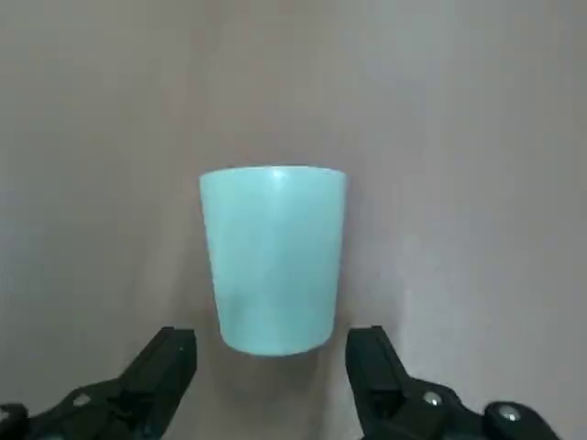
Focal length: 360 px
1. checking depth order, the spot at pixel (553, 104) or the spot at pixel (296, 200) nearer the camera? Answer in a sentence.
The spot at pixel (296, 200) is in front.
2. I'd like to know which is nearer the camera: the spot at pixel (503, 236) or the spot at pixel (107, 67). Answer in a sentence.
I'd say the spot at pixel (503, 236).
3. The spot at pixel (311, 306) — depth? Tell me briefly.
Looks like 158 mm.
4. How far into the scene is the spot at pixel (98, 196), counting from the camera? Tell me briefly.
Close to 229 mm.
